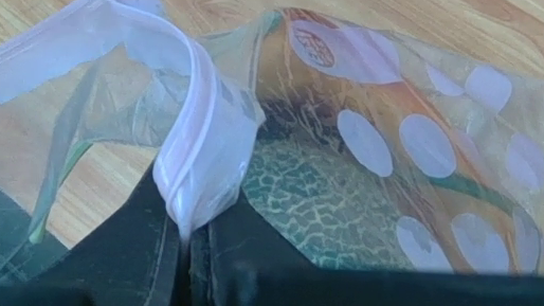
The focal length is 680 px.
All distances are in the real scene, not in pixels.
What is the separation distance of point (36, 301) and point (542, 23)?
1.319ft

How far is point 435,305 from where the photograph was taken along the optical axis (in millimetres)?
36

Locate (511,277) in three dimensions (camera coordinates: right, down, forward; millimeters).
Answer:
(12, 6, 37)

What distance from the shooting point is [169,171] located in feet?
0.339

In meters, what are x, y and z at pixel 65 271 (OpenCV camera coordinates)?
(-0.025, 0.014, 0.082)

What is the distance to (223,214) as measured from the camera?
107 mm

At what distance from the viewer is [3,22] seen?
434mm

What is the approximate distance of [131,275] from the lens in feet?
0.269

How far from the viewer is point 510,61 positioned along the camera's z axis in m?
0.395

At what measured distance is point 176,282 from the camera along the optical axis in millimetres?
87

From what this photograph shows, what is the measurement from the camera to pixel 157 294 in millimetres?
76

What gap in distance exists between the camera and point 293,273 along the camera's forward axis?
0.037 metres

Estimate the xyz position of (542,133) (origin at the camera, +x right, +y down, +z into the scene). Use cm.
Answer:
(14.4, -1.1, 38.8)
